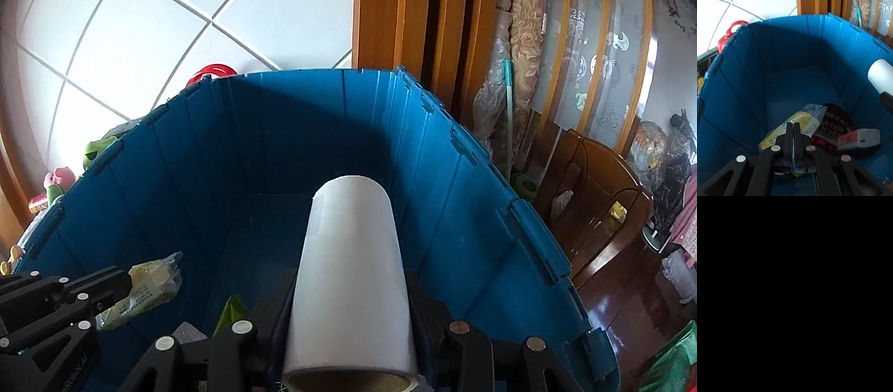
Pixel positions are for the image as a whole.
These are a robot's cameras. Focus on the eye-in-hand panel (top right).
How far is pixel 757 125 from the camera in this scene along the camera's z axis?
0.303 meters

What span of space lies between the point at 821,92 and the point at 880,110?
11.34 inches

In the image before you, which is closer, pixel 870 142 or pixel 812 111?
pixel 812 111

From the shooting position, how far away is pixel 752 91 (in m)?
0.328

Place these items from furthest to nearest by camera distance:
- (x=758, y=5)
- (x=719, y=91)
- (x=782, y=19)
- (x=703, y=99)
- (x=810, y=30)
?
(x=758, y=5) → (x=810, y=30) → (x=782, y=19) → (x=719, y=91) → (x=703, y=99)

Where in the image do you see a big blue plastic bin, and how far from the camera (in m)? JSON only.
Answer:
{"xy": [737, 85], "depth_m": 0.233}

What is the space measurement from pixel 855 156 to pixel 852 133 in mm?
129

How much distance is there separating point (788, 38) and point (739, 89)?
13.74 inches

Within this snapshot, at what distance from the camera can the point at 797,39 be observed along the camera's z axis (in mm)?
477

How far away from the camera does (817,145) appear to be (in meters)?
0.316

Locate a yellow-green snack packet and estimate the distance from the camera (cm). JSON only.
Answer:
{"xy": [804, 119], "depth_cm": 12.3}

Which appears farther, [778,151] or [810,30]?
[810,30]

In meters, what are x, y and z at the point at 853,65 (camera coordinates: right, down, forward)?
(0.196, -0.109, 0.333)

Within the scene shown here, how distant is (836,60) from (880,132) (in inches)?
13.00

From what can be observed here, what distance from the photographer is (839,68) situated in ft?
1.389

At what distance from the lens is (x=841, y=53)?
383 mm

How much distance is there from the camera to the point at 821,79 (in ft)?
1.789

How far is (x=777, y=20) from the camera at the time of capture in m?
0.390

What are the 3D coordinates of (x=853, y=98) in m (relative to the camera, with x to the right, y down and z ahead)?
(0.209, 0.003, 0.366)
